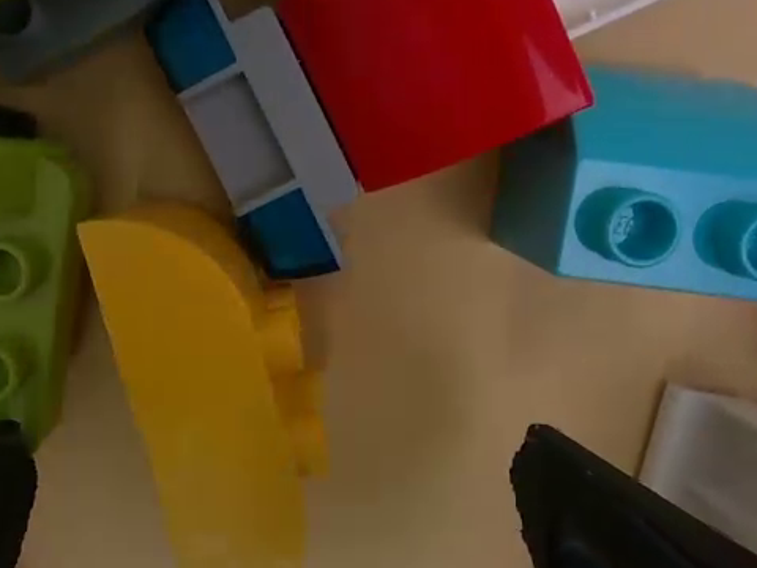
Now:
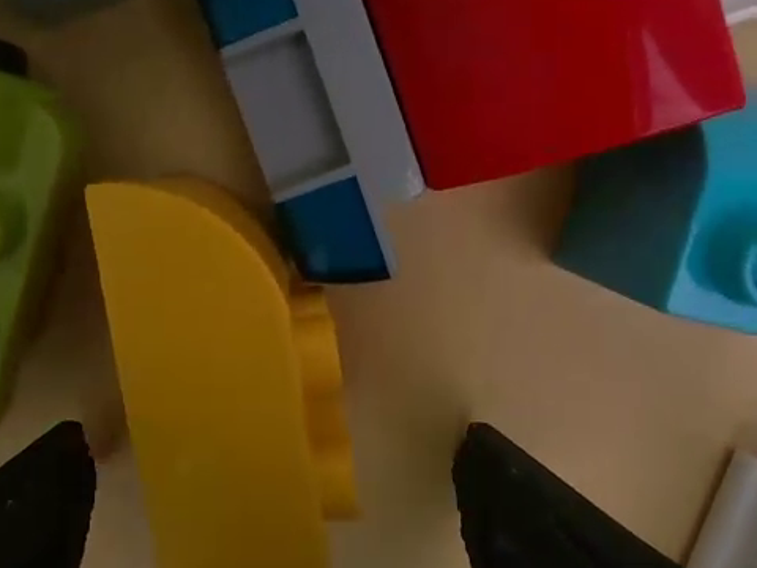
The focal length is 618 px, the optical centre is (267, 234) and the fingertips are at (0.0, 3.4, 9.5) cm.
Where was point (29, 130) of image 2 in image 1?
[39, 181]
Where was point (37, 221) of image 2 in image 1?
[58, 256]
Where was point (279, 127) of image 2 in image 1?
[235, 153]
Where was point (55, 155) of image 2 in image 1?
[67, 198]
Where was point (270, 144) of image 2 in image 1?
[229, 168]
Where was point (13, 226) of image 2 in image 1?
[39, 262]
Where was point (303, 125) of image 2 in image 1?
[253, 149]
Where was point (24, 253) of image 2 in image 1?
[52, 283]
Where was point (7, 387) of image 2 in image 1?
[56, 397]
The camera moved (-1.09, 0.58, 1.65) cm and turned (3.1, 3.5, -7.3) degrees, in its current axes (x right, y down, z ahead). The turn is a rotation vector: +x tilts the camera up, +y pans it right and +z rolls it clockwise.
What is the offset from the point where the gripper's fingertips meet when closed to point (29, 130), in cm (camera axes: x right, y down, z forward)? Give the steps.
Match in image 1: (39, 181)
Lens distortion: small
With the camera's turn undone = (39, 181) rotated by (-3.1, -3.5, 7.3) degrees = (3, 182)
Shift in y = 182 - 130 = 52 px
Pixels from centre = 182 - 234 = -52 px
Depth = (focal length * move down - pixels from centre * move ahead) / shift = (618 * 0.58 - (-52) * 1.65) / 52 = (358.44 - (-85.8)) / 52 = 444.24 / 52 = 8.5 cm
Right of the camera = (x - centre x) * depth / focal length = (29 - 267) * 8.5 / 618 = -3.3 cm
Down from the camera = (y - centre y) * depth / focal length = (130 - 234) * 8.5 / 618 = -1.4 cm
From the fingertips = (right, down, depth) - fingertips = (-3.3, -1.4, 8.5) - (0.0, 3.4, 9.5) = (-3.3, -4.8, -1.0) cm
Between the fingers? no
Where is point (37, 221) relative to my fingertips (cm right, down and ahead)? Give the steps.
Match in image 1: (58, 256)
Lens distortion: small
With the camera's turn undone = (58, 256) rotated by (-3.1, -3.5, 7.3) degrees = (11, 260)
Shift in y = 260 - 221 = 39 px
Pixels from centre = 260 - 234 = 26 px
Depth = (focal length * move down - pixels from centre * move ahead) / shift = (618 * 0.58 - 26 * 1.65) / 39 = (358.44 - 42.9) / 39 = 315.54 / 39 = 8.1 cm
Right of the camera = (x - centre x) * depth / focal length = (37 - 267) * 8.1 / 618 = -3.0 cm
Down from the camera = (y - centre y) * depth / focal length = (221 - 234) * 8.1 / 618 = -0.2 cm
From the fingertips = (right, down, depth) - fingertips = (-3.0, -0.2, 8.1) - (0.0, 3.4, 9.5) = (-3.0, -3.6, -1.4) cm
Between the fingers? no
